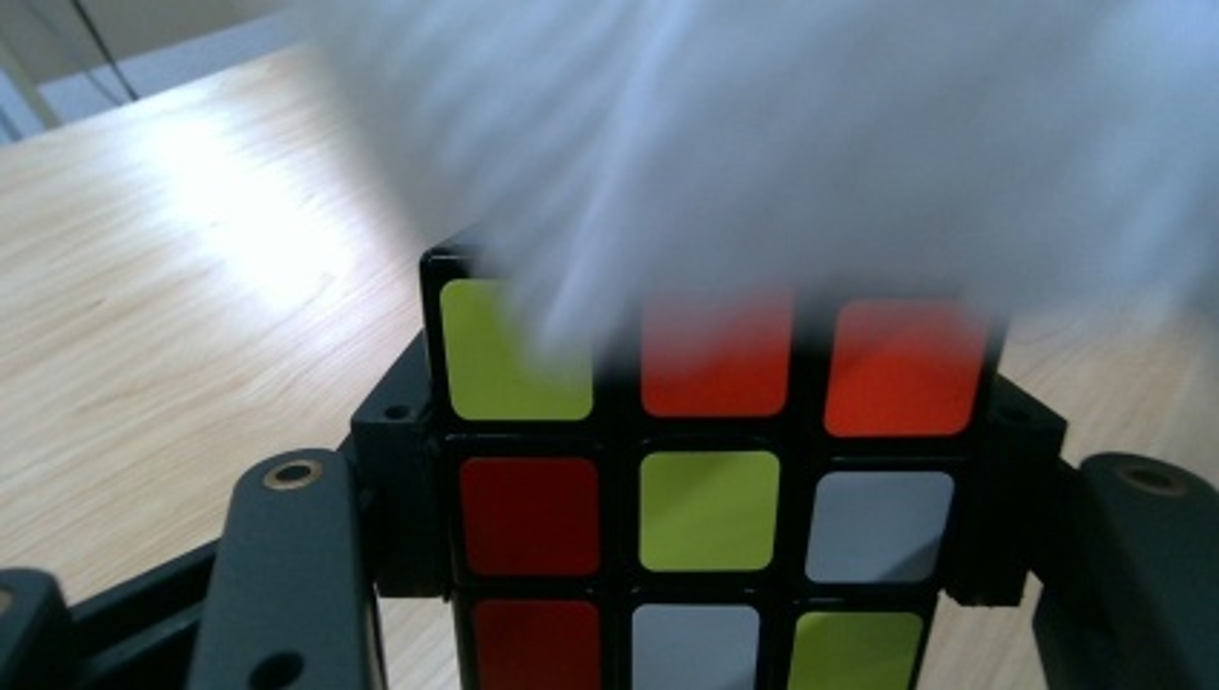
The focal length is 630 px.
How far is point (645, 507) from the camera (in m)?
0.073
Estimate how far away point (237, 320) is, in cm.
24.7
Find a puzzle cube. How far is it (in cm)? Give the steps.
Location: (705, 487)
Opposite edges: (438, 467), (973, 467)
Size in the image = 973 - 438 = 535 px
Physical size ~ 6.2 cm
Distance = focal length * physical size / size in the image = 630 * 6.2 / 535 = 7.3 cm
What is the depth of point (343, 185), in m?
0.310
